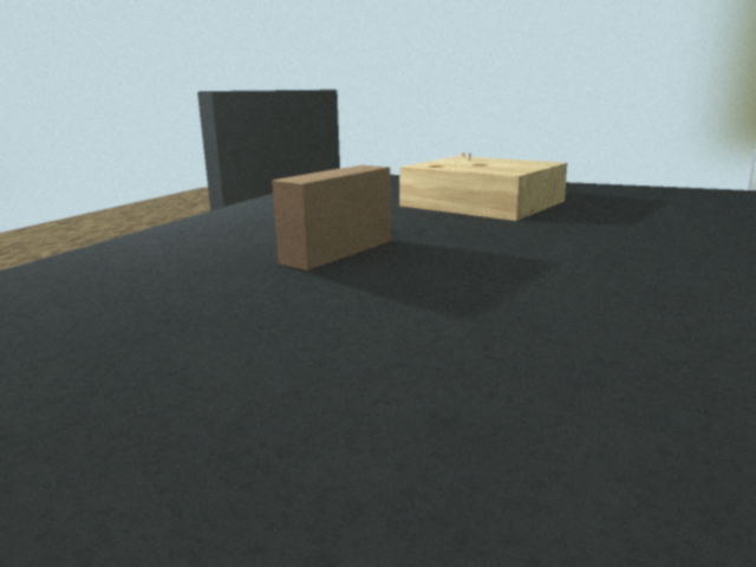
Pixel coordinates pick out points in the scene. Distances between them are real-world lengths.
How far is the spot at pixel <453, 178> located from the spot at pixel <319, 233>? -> About 293 mm.
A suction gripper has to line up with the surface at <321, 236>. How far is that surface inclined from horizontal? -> About 90 degrees.
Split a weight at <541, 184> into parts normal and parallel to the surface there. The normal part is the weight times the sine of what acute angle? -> About 0 degrees.
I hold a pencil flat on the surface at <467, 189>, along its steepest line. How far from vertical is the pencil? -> About 0 degrees.
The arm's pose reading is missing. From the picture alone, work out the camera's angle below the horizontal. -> About 18 degrees.
